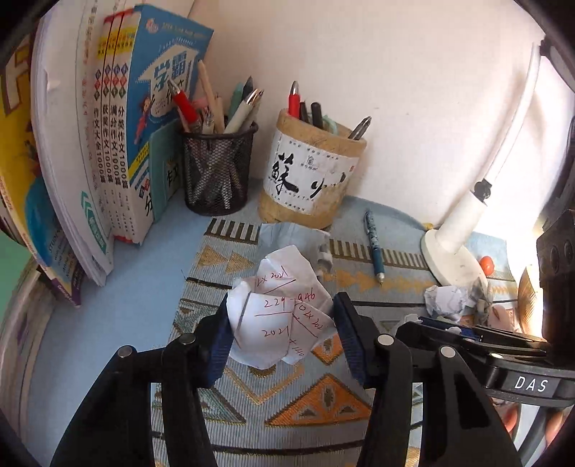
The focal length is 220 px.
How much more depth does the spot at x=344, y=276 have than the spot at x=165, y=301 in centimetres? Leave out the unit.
6.8
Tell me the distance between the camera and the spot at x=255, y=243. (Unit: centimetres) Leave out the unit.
22.8
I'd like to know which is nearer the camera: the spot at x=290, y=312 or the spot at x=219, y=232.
spot at x=290, y=312
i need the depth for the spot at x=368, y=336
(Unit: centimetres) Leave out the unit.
7.9
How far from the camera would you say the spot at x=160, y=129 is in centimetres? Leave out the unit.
16.2
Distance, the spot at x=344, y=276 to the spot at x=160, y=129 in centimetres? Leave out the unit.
23.3
